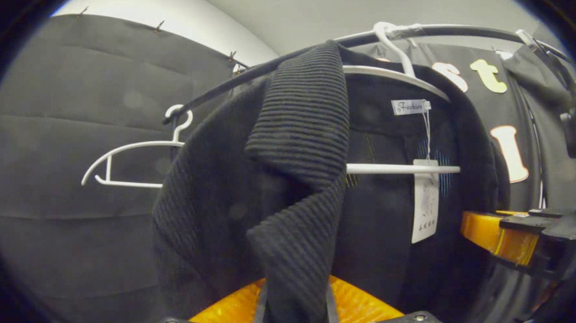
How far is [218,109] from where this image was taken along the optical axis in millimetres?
129

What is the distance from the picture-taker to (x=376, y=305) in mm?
66

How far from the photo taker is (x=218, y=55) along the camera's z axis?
1.245 meters

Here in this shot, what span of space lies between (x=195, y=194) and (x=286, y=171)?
0.065 m

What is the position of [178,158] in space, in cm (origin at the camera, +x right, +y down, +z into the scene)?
(-7.0, -0.3, 12.0)

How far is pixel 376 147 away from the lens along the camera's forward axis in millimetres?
167

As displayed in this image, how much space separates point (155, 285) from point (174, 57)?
139.4 cm

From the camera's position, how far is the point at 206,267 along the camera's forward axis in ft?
0.357

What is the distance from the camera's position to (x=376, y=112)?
6.71 inches

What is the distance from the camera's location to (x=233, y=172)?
12.3 centimetres

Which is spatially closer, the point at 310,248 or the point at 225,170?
the point at 310,248

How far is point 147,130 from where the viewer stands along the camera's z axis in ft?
2.585

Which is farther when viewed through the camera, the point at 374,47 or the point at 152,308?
the point at 374,47

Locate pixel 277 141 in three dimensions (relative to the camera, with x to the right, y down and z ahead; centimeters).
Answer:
(-0.4, -0.9, 8.7)

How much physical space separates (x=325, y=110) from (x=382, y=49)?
1.283 metres

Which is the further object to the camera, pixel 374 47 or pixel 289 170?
pixel 374 47

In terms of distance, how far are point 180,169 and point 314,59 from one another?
0.366 feet
